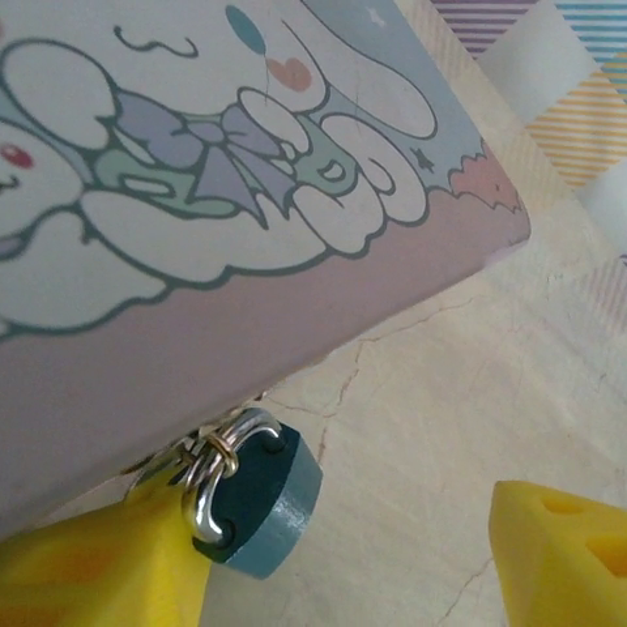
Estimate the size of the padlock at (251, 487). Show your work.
Real size ≈ 2.4 cm
Edge pixels: (219, 562), (280, 424)
Apparent size = √((280 - 219)² + (562 - 424)²) = 151 px
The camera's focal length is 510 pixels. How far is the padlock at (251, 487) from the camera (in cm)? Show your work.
Depth = focal length · real size / apparent size = 510 · 2.4 / 151 = 8.1 cm
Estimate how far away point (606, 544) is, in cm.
6.8
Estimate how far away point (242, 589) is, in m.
0.11
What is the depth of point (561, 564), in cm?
6.8
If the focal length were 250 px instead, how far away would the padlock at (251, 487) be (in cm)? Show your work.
Depth = focal length · real size / apparent size = 250 · 2.4 / 151 = 4.0 cm
